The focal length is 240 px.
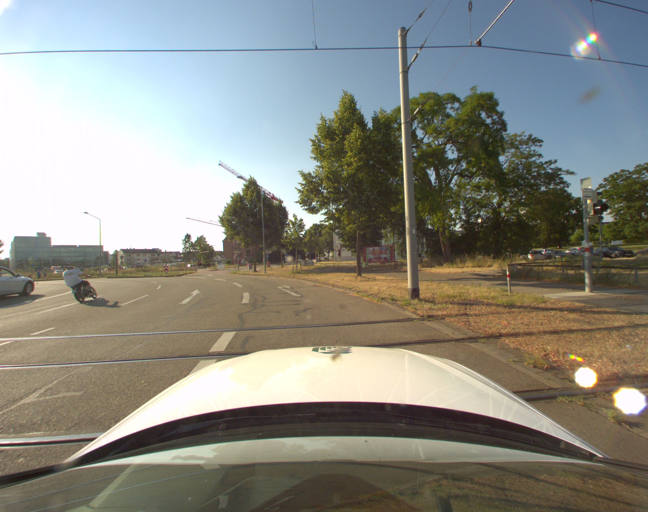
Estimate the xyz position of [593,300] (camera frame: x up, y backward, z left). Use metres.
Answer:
(-1.33, -7.10, -7.74)

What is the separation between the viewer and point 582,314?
591 cm

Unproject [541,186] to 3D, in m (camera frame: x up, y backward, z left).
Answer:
(6.31, -22.93, -20.13)

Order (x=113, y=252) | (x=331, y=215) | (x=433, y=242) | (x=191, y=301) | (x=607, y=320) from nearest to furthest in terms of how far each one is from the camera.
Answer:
(x=607, y=320) → (x=191, y=301) → (x=331, y=215) → (x=433, y=242) → (x=113, y=252)

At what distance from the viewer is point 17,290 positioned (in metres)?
11.9

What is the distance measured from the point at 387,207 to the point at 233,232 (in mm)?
21648

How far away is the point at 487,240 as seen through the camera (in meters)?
24.8

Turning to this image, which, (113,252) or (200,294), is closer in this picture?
(200,294)

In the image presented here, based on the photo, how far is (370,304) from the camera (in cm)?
794

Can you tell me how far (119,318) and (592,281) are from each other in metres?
17.1

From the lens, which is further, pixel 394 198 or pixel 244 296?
pixel 394 198

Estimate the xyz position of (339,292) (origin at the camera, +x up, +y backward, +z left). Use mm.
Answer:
(-1674, -10891, -477)

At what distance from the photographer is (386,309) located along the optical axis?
6.93 m

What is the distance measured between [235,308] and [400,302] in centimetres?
522

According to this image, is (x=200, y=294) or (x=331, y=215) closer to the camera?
(x=200, y=294)

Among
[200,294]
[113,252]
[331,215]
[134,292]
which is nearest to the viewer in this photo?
[200,294]

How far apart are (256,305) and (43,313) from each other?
6842 mm

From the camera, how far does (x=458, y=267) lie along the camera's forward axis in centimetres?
1910

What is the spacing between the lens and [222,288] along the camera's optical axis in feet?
46.0

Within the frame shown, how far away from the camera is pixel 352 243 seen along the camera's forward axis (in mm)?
27675

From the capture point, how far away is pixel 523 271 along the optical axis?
13389mm

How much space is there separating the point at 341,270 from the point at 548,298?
764 inches

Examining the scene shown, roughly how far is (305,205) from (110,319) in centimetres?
1205
